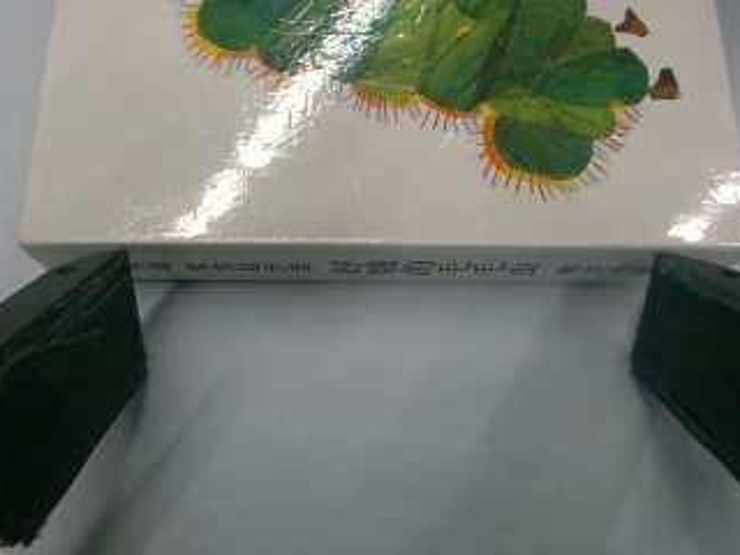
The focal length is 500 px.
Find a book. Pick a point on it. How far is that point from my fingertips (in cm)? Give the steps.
Where the fingertips would meet: pixel (400, 286), depth ≈ 11.2 cm
Book: pixel (387, 151), depth ≈ 10.1 cm
Forward = object depth − fingertip depth = 10.1 − 11.2 = -1.1 cm
Right of the fingertips ≈ -0.4 cm
Down from the fingertips ≈ -2.7 cm
Straight-line distance = √(forward² + right² + down²) = √((-1.1)² + (-0.4)² + (-2.7)²) = 2.9 cm
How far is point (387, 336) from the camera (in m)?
0.11
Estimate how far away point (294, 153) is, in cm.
8.8
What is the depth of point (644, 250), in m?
0.09
